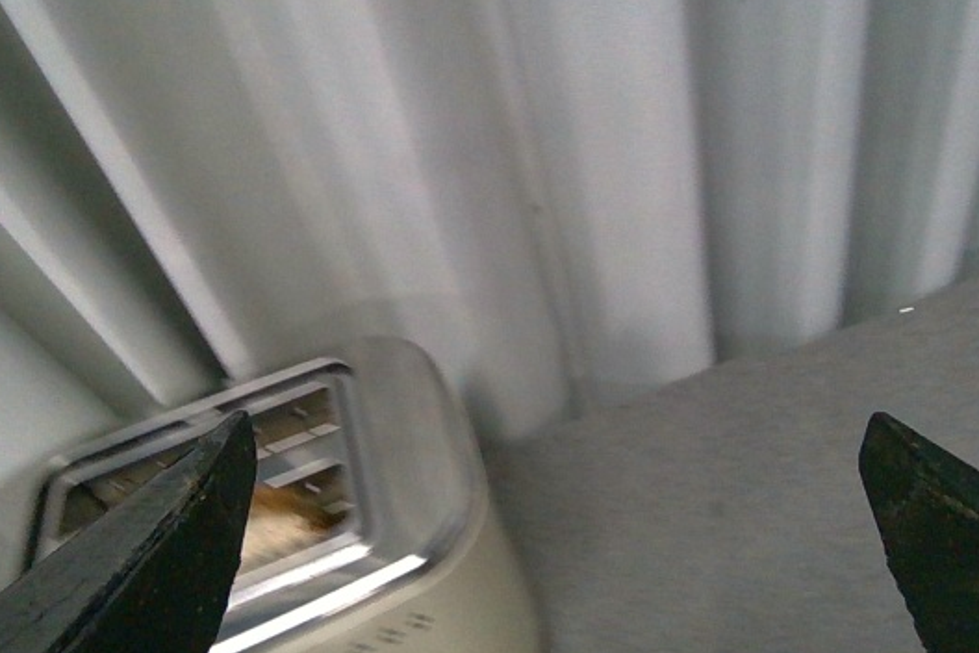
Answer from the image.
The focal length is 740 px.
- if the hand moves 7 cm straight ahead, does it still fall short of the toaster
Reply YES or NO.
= YES
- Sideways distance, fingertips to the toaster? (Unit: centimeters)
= 4.1 to the left
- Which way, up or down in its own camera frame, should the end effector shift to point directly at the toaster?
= down
